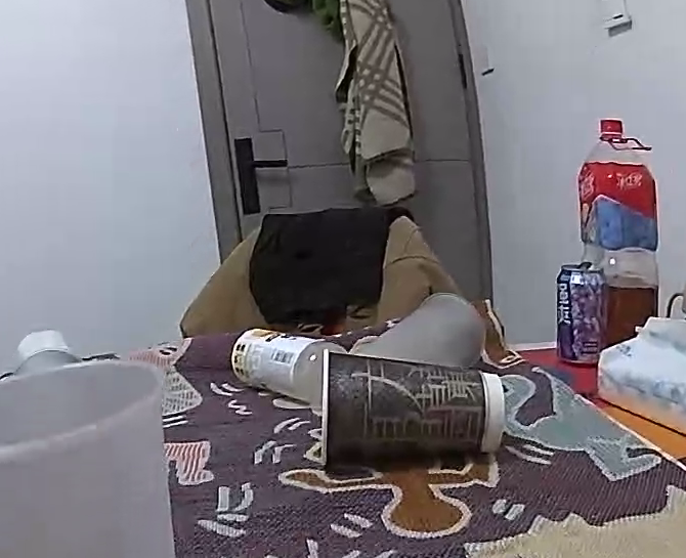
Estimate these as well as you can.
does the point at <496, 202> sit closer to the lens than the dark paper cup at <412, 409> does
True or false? False
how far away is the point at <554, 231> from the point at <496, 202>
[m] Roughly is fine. It comes to 0.38 m.
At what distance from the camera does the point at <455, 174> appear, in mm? The depth is 2120 mm.
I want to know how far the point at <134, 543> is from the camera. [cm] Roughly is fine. Maybe 18 cm.
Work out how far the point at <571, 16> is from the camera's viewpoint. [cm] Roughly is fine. About 144 cm from the camera.
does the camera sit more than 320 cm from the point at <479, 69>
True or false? False
